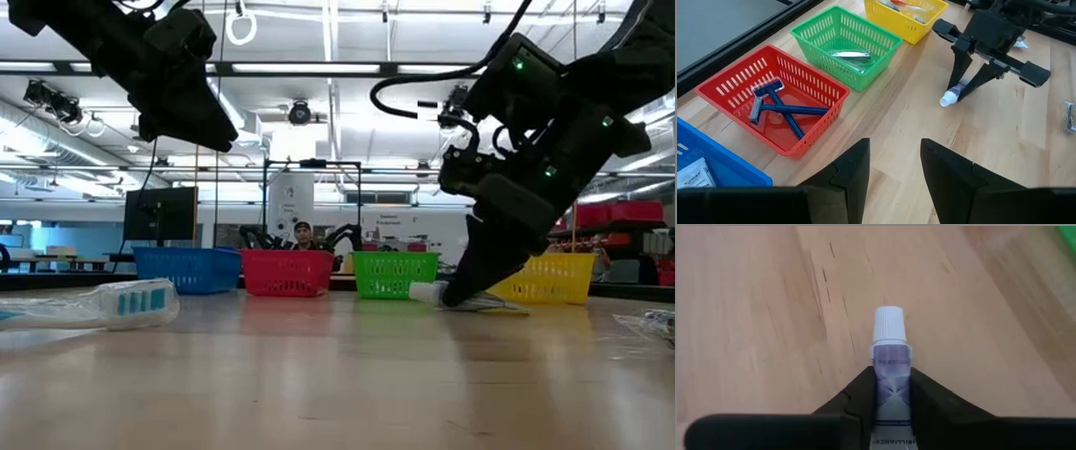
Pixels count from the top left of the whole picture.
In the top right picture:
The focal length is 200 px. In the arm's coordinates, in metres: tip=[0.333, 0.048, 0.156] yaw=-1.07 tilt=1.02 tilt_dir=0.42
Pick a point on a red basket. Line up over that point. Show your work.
Red basket: at (770, 129)
Going straight down, the gripper lands at: (869, 214)
Offset right in the image: about -0.140 m
Offset up in the image: about 0.101 m
Image right, in the arm's axes = (cos(yaw), sin(yaw)) = (cos(-1.07), sin(-1.07)) = (0.480, -0.877)
Image up, in the arm's axes = (-sin(yaw), cos(yaw)) = (0.877, 0.480)
Move = offset right * image right + offset up * image up = -0.140 * (0.480, -0.877) + 0.101 * (0.877, 0.480) = (0.021, 0.171) m
New position = tip + move = (0.333, 0.048) + (0.021, 0.171) = (0.354, 0.219) m
Distance to move = sqrt(0.021^2 + 0.171^2) = 0.172 m
Lined up before the move (within 0.02 m)? 0.172 >= 0.02, so no
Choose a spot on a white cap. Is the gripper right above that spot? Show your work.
White cap: at (949, 98)
Going straight down, the gripper lands at: (869, 214)
Offset right in the image: about 0.120 m
Offset up in the image: about 0.165 m
Image right, in the arm's axes = (cos(yaw), sin(yaw)) = (cos(-1.07), sin(-1.07)) = (0.480, -0.877)
Image up, in the arm's axes = (-sin(yaw), cos(yaw)) = (0.877, 0.480)
Move = offset right * image right + offset up * image up = 0.120 * (0.480, -0.877) + 0.165 * (0.877, 0.480) = (0.202, -0.026) m
New position = tip + move = (0.333, 0.048) + (0.202, -0.026) = (0.535, 0.022) m
Distance to move = sqrt(0.202^2 + (-0.026)^2) = 0.204 m
Lined up (within 0.02 m)? 0.204 >= 0.02, so no
